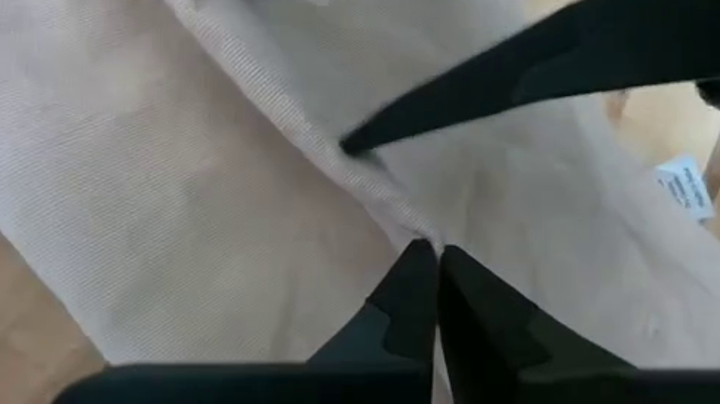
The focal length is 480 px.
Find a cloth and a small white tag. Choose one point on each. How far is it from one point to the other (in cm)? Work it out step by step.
Cloth: at (142, 95), depth ≈ 10.8 cm
Small white tag: at (679, 173), depth ≈ 18.1 cm
Gap across the image ≈ 16.7 cm
Depth gap = 18.1 − 10.8 = 7.3 cm
Straight-line distance = √(gap across the image² + depth gap²) = √(16.7² + 7.3²) = 18.2 cm
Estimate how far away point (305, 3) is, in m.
0.130
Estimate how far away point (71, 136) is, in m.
0.100
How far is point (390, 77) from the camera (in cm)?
13.9
